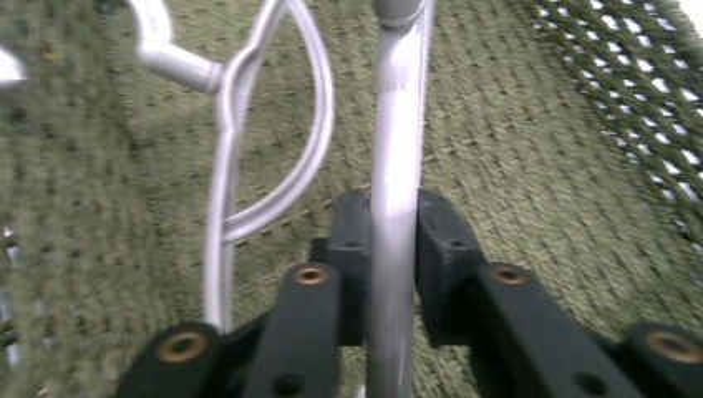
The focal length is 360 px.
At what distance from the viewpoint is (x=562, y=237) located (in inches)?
7.42

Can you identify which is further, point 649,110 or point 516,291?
point 649,110

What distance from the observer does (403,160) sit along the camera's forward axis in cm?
9.4

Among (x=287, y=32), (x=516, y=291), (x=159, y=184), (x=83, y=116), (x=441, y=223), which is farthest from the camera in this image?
(x=287, y=32)

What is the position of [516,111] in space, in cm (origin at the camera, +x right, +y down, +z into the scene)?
(9.5, -5.1, 20.8)

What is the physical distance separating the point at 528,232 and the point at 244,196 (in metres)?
0.15

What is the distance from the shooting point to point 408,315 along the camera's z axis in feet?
0.31

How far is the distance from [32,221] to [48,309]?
0.03 metres

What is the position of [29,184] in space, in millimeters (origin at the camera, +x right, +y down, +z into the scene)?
(-103, -4, 114)

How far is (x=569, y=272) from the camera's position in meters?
0.18

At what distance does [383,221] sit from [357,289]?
22 millimetres

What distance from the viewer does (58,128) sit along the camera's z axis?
0.14 metres

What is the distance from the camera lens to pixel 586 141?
20.3 cm

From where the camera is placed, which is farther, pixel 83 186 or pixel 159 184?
pixel 159 184

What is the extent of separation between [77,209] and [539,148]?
0.22 m

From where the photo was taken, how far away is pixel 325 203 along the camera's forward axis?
19.3 cm

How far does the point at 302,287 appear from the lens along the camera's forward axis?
6.9cm

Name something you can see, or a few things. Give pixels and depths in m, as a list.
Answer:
- basket floor [538,125]: 0.206 m
